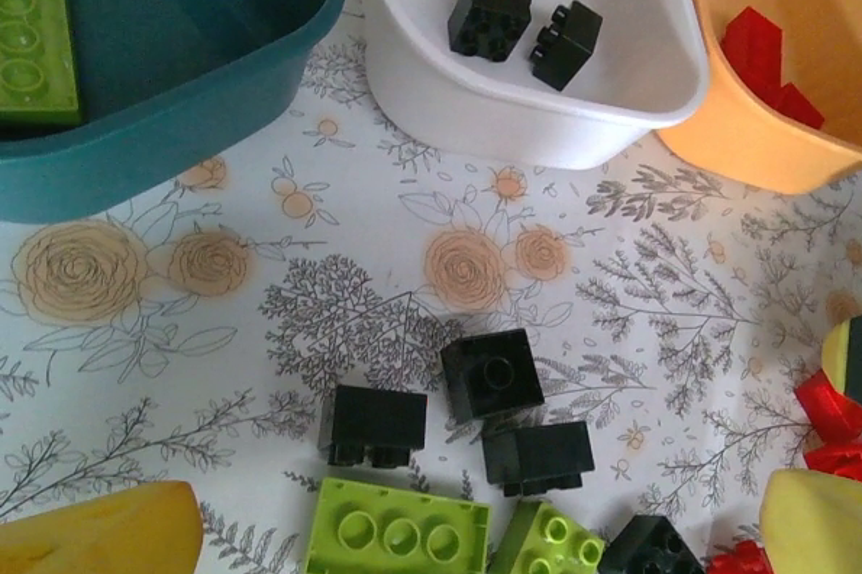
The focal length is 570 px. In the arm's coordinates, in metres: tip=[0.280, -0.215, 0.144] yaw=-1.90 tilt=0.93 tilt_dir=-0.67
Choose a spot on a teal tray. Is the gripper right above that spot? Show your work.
Teal tray: at (176, 138)
Spot straight below the gripper: (340, 522)
Offset right in the picture ~ -0.069 m
Offset up in the picture ~ 0.116 m
Picture right, in the arm's axes = (cos(yaw), sin(yaw)) = (cos(-1.90), sin(-1.90)) = (-0.323, -0.946)
Picture up, in the arm's axes = (-sin(yaw), cos(yaw)) = (0.946, -0.323)
Move = offset right * picture right + offset up * picture up = -0.069 * (-0.323, -0.946) + 0.116 * (0.946, -0.323) = (0.132, 0.028) m
Target = tip + move = (0.280, -0.215) + (0.132, 0.028) = (0.412, -0.187) m
Distance to move = sqrt(0.132**2 + 0.028**2) = 0.135 m
Lined up (within 0.02 m)? 0.135 >= 0.02, so no
